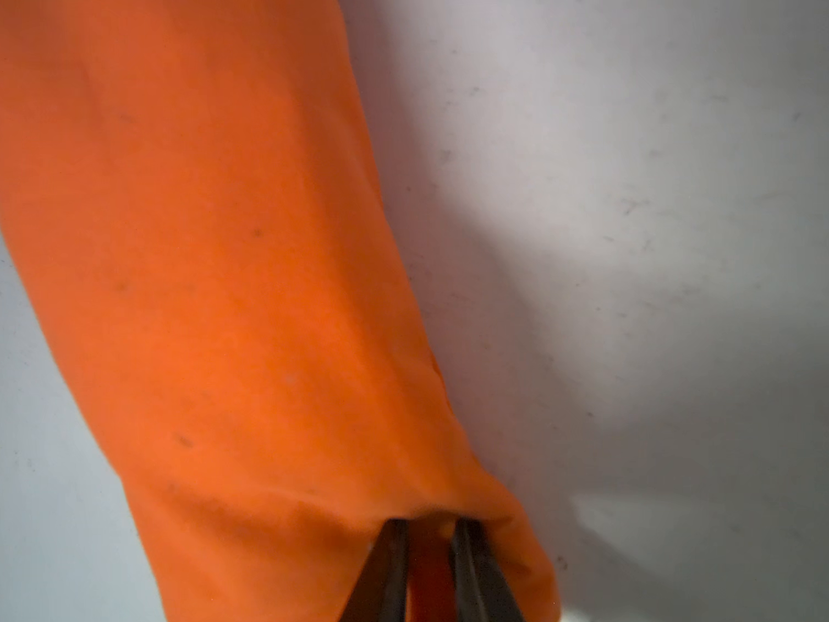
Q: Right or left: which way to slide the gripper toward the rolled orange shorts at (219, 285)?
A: Left.
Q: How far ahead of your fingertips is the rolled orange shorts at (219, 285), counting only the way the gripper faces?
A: 0.013 m.
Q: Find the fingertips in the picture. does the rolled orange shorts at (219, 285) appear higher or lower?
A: Higher.
